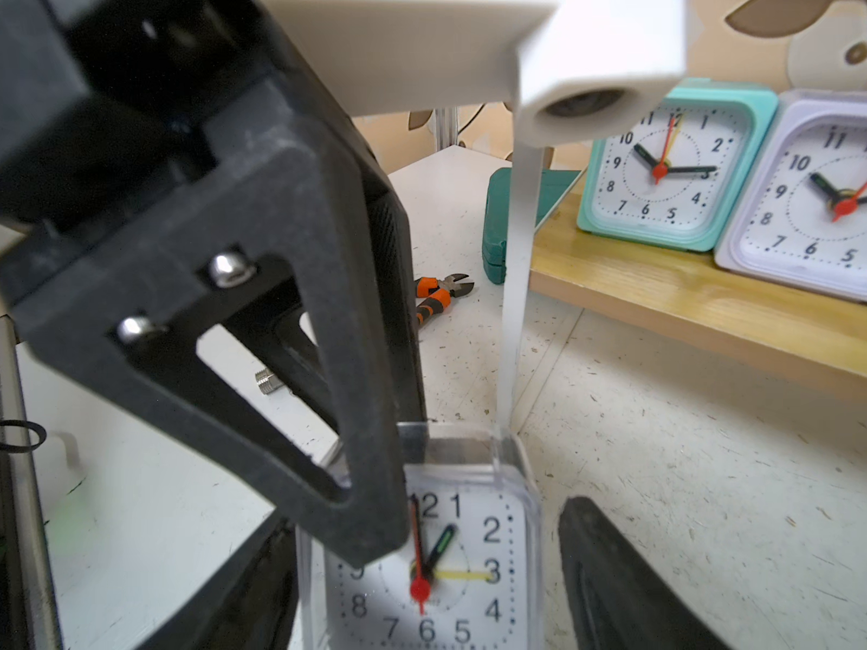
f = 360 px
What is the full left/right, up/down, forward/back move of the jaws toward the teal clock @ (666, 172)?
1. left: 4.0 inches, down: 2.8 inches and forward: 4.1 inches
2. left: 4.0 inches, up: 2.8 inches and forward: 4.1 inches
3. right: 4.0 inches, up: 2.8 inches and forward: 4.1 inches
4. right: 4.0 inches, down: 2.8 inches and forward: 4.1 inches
3. right: 4.0 inches, up: 2.8 inches and forward: 4.1 inches
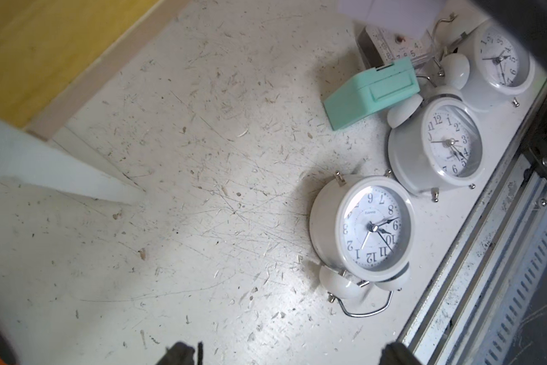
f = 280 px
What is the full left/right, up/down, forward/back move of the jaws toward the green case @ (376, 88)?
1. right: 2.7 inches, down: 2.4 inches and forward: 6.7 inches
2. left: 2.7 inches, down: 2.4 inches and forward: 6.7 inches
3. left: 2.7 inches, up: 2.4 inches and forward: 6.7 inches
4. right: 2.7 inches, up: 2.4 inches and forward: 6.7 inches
4. right: 2.7 inches, up: 2.4 inches and forward: 6.7 inches
